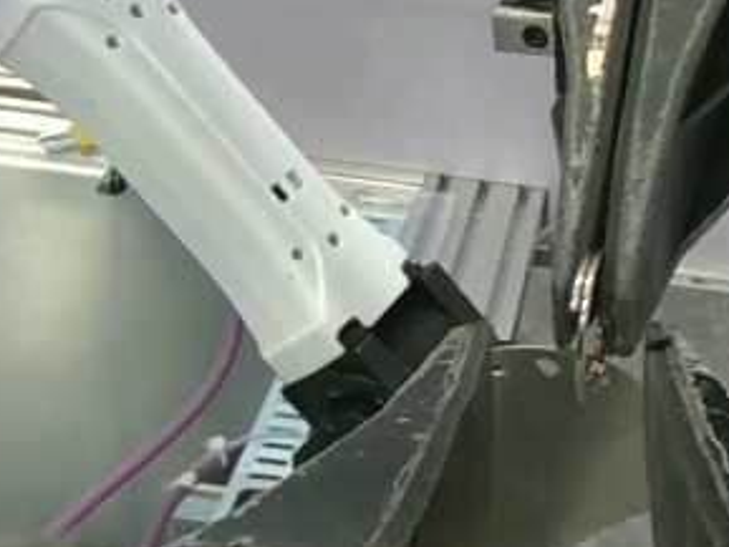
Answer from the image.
Question: Which one is more in the foreground, pixel [268, 346] or pixel [29, 394]?
Options: pixel [29, 394] | pixel [268, 346]
Answer: pixel [268, 346]

Question: What is the depth value of pixel [71, 391]?
Options: 1.39 m | 2.94 m | 0.31 m | 0.66 m
Answer: 0.66 m

Question: Could you figure out which of pixel [425, 346] and pixel [296, 487] is farther away?
Options: pixel [425, 346] | pixel [296, 487]
Answer: pixel [425, 346]

Question: At what distance from the camera does pixel [389, 444] appear?
Options: 0.18 m | 0.10 m
Answer: 0.10 m

